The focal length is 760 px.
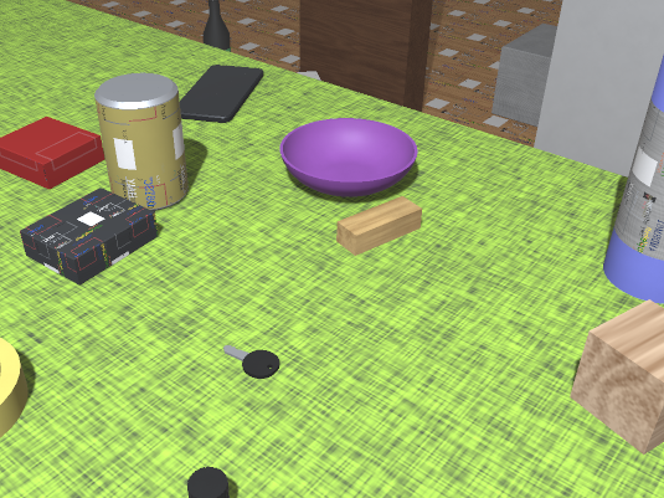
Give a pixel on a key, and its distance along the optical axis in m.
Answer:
(256, 362), 0.539 m

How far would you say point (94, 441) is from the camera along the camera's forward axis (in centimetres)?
47.8

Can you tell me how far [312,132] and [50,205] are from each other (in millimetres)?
271

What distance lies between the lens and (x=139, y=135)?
658mm

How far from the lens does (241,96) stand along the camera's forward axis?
2.971 feet

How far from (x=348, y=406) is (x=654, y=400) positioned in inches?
7.41

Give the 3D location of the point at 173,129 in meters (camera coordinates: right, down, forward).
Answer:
(-0.143, -0.107, 0.676)

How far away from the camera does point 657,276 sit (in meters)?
0.60

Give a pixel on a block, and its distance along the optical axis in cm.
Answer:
(379,225), 65.6 cm

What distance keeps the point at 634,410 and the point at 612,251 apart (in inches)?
7.11

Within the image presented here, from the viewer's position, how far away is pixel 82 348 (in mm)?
550

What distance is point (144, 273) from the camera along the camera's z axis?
0.63m

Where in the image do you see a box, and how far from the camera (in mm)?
(89,235), 623 mm

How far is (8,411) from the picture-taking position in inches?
18.85

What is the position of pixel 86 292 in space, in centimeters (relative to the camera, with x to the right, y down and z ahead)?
(-20.0, 3.5, 60.4)

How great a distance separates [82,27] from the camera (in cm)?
112.4
